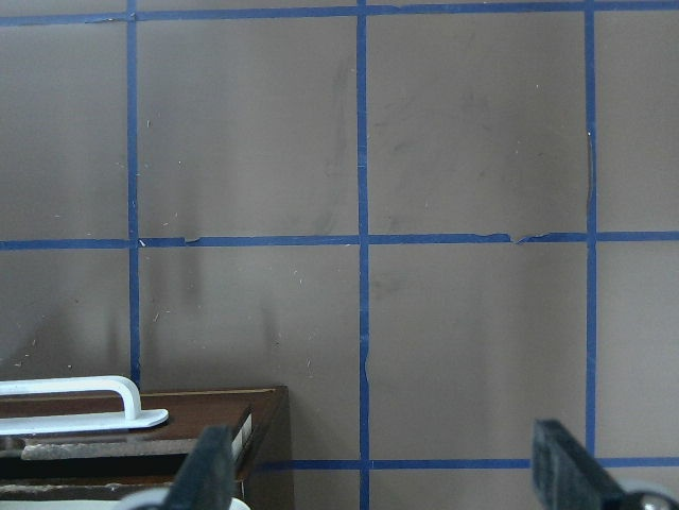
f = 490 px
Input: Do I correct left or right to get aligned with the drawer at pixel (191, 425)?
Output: left
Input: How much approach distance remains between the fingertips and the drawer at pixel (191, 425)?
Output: 24.7 cm
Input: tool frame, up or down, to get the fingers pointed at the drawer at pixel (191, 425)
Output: down
